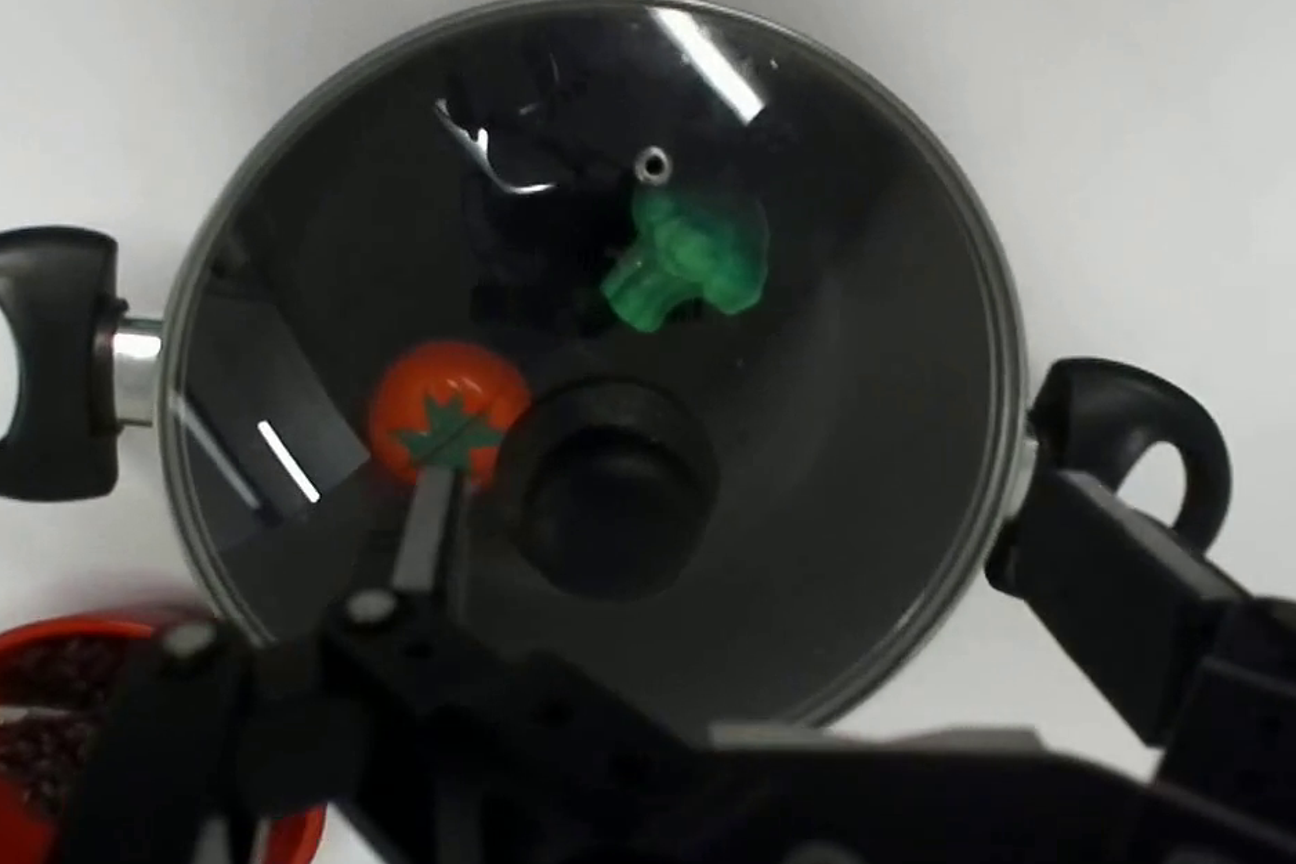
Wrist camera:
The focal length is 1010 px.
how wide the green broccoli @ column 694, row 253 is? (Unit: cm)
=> ~5 cm.
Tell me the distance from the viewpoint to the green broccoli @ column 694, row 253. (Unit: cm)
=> ~34 cm.
